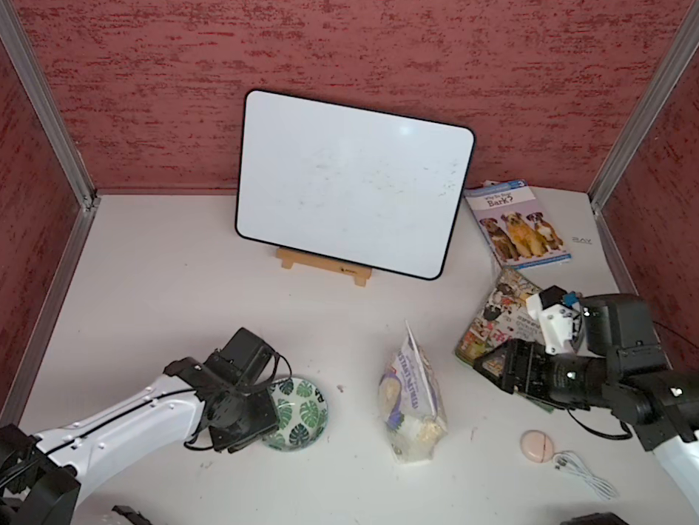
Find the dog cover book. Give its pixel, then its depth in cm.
(521, 235), 113.1 cm
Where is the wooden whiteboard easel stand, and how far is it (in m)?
(362, 276), 1.051 m
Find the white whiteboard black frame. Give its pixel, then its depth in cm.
(375, 193), 97.5 cm
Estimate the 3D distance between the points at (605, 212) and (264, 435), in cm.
97.2
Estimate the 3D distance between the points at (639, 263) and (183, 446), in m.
0.978
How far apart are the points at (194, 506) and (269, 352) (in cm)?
29.2
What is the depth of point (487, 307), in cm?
101.9
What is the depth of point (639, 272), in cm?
112.7
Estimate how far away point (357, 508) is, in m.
0.819
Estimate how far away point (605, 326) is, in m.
0.577
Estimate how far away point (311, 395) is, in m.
0.882
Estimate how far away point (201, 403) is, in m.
0.597
